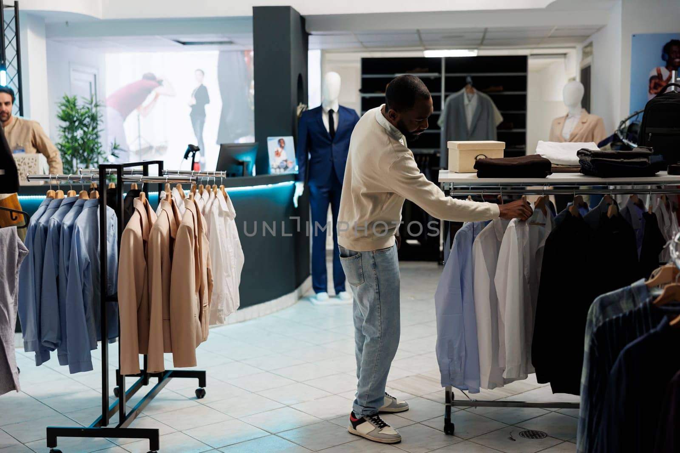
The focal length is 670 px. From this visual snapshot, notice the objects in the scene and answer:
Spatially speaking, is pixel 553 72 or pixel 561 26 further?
pixel 553 72

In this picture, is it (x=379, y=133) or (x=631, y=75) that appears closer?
(x=379, y=133)

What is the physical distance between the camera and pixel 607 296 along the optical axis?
1.83 metres

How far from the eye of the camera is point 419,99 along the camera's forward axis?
282 centimetres

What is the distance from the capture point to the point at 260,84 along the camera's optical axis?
246 inches

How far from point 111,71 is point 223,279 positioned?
25.8 feet

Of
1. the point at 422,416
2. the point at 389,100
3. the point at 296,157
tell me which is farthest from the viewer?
the point at 296,157

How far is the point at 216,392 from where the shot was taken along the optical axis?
3828 mm

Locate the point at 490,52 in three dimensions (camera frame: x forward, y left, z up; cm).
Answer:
(909, -203, 235)

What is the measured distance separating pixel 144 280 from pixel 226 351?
5.94 ft

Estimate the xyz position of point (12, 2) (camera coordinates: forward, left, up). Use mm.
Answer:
(6840, 3322, 2270)

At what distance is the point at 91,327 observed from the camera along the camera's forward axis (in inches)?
119

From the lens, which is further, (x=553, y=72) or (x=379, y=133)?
(x=553, y=72)

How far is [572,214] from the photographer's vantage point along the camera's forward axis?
2.97m

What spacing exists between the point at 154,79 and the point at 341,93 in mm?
3171

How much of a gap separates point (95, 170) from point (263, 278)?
2514mm

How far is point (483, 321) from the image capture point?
3.09 metres

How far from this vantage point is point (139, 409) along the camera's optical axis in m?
3.33

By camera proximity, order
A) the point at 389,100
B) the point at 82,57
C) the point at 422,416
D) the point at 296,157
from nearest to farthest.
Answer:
the point at 389,100, the point at 422,416, the point at 296,157, the point at 82,57

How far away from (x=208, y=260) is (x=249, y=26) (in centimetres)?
513

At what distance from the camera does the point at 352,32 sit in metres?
7.49

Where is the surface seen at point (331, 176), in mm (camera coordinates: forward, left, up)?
(6176, 76, 454)

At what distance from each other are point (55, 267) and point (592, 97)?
6.50 metres
